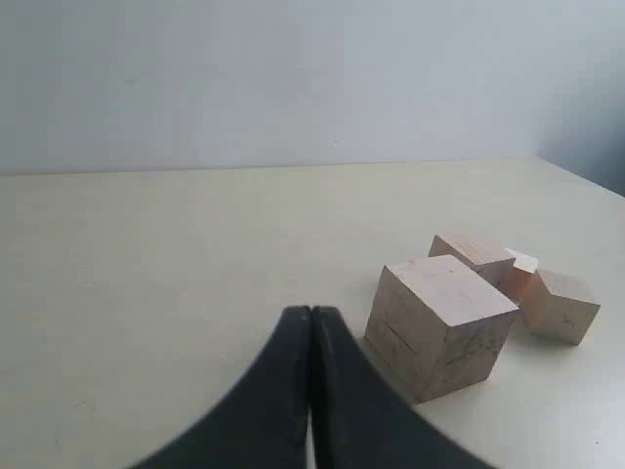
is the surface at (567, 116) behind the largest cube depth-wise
yes

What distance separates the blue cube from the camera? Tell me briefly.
The camera can't see the blue cube from here.

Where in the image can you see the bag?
I can't tell, because I don't see any bag.

